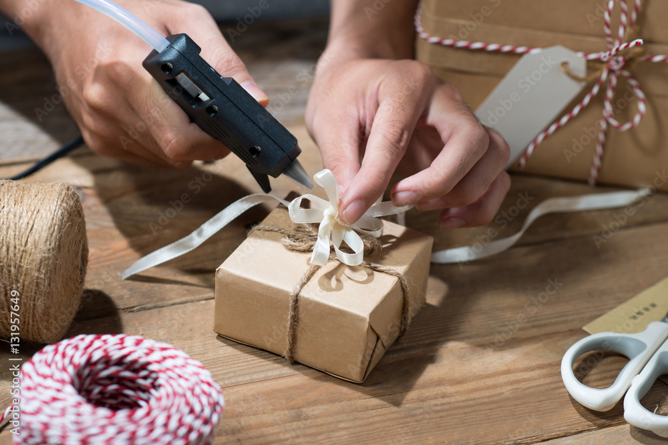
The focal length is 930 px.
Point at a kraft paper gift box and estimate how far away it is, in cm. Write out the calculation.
Location: (324, 302)
Endpoints: (216, 300), (424, 298)
Size in pixels = sqrt((424 - 216)^2 + (300 - 298)^2) = 208 px
Real size: about 11.6 cm
Distance = focal length * real size / size in pixels = 930 * 11.6 / 208 = 51.9 cm
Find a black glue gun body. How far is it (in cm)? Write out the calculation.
Location: (227, 111)
Endpoints: (153, 50), (310, 187)
Size in pixels = sqrt((310 - 153)^2 + (187 - 50)^2) = 208 px
Real size: about 11.9 cm
Distance = focal length * real size / size in pixels = 930 * 11.9 / 208 = 53.2 cm
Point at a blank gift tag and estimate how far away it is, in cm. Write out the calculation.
Location: (532, 97)
Endpoints: (499, 133), (572, 51)
Size in pixels = sqrt((572 - 499)^2 + (133 - 51)^2) = 110 px
Real size: about 7.8 cm
Distance = focal length * real size / size in pixels = 930 * 7.8 / 110 = 65.9 cm
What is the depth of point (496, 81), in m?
0.669
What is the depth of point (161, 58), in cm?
52.0
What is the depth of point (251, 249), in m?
0.527
